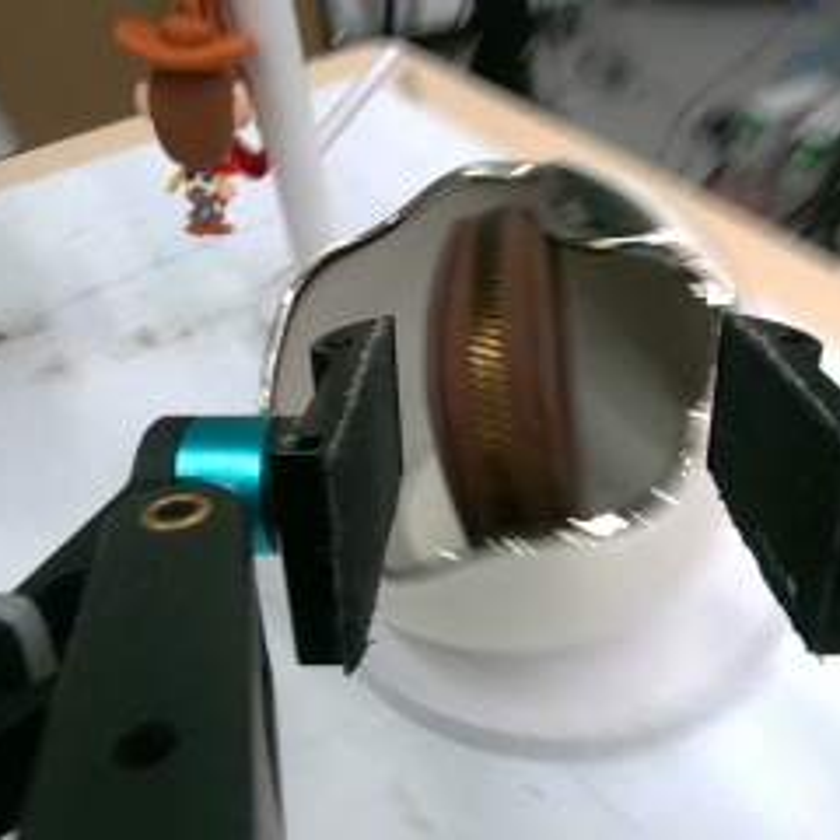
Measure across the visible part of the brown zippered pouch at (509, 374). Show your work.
Real size ≈ 2.7 cm
Endpoints: (432, 384), (564, 368)
Size in pixels = √((564 - 432)² + (384 - 368)²) = 133 px
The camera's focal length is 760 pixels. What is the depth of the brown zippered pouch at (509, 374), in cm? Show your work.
Depth = focal length × real size / size in pixels = 760 × 2.7 / 133 = 15.4 cm
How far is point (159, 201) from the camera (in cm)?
42.1
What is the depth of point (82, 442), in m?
0.293
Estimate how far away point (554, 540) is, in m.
0.146
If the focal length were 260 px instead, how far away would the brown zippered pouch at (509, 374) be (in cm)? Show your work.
Depth = focal length × real size / size in pixels = 260 × 2.7 / 133 = 5.3 cm
